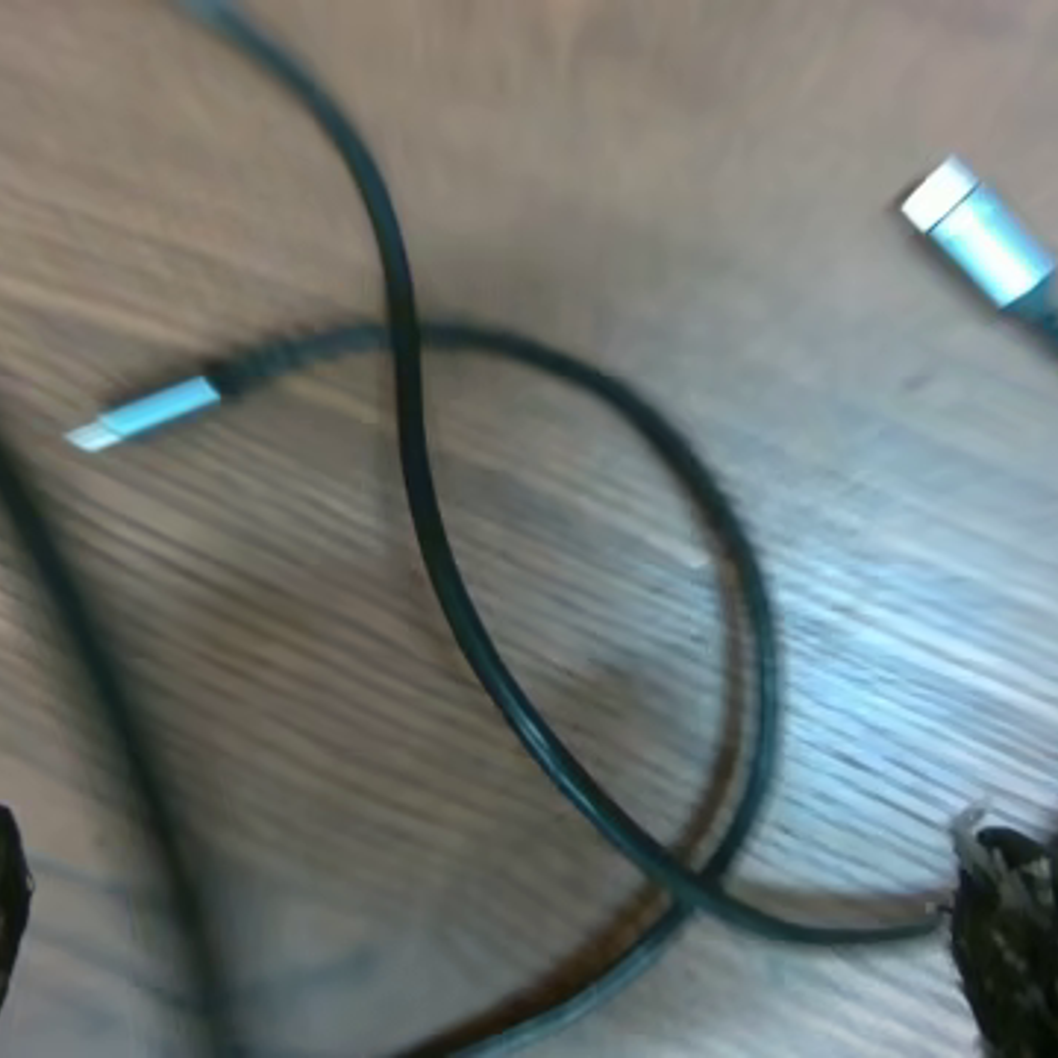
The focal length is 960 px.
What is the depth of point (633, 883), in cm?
18.3
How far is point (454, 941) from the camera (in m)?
0.184
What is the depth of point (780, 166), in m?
0.192
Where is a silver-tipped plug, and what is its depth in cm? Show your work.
Pixel: (956, 210)
Edge pixels: (925, 180), (1033, 288)
Apparent span = sqrt((1033 - 925)**2 + (288 - 180)**2) = 153 px
Real span ~ 3.0 cm
Distance = focal length * real span / apparent span = 960 * 3.0 / 153 = 18.8 cm
